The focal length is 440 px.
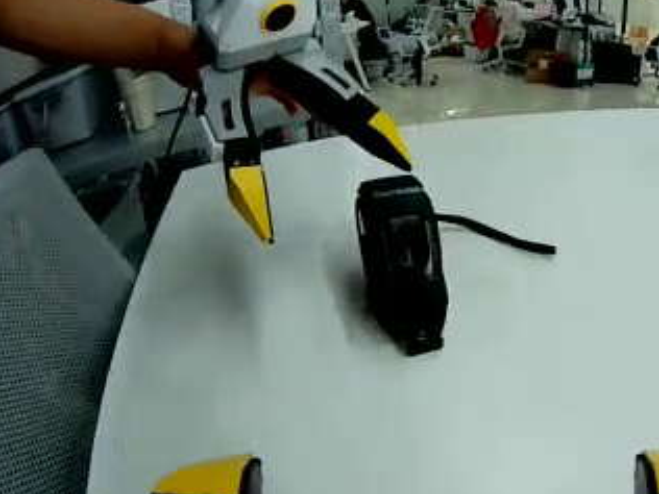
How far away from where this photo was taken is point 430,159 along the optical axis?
518mm

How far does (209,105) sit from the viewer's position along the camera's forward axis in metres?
0.29

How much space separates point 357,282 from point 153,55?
242 millimetres

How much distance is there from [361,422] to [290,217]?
25.3cm

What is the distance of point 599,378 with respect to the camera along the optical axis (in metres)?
0.21

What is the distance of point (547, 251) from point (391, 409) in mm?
186

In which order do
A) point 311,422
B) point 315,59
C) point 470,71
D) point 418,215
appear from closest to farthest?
point 311,422
point 418,215
point 315,59
point 470,71

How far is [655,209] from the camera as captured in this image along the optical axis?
13.88 inches

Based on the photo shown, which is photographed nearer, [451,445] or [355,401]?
[451,445]

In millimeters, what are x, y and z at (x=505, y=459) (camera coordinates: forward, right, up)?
(183, 80, -104)

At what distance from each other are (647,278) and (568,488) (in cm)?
19.5

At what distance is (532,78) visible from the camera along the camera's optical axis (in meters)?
4.12

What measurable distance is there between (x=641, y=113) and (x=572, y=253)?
0.56m

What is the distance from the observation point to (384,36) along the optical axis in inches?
173.18

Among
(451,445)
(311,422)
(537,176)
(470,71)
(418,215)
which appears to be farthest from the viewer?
(470,71)

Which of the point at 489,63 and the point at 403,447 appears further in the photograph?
the point at 489,63

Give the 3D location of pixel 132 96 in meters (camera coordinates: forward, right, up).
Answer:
(1.143, -0.594, 0.417)

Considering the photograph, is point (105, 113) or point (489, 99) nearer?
point (105, 113)

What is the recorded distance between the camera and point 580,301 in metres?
0.27

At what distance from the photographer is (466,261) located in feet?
1.08

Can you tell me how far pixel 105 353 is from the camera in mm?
325

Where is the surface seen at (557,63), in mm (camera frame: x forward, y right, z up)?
(3878, 2271, 1966)

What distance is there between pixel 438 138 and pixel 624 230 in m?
0.31
